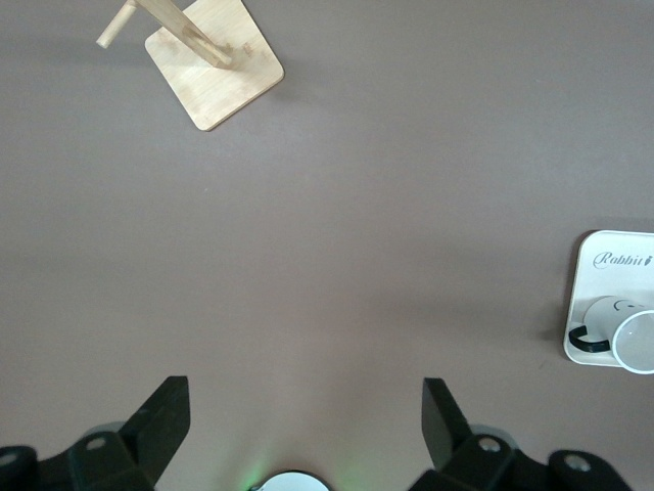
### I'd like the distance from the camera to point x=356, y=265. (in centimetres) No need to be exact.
65

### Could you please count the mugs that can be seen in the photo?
There is one mug in view.

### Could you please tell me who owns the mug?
Sorry, the photo can't show that.

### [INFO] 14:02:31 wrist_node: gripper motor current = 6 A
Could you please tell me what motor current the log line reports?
It reports 6 A.

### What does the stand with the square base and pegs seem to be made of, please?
It looks like wood.

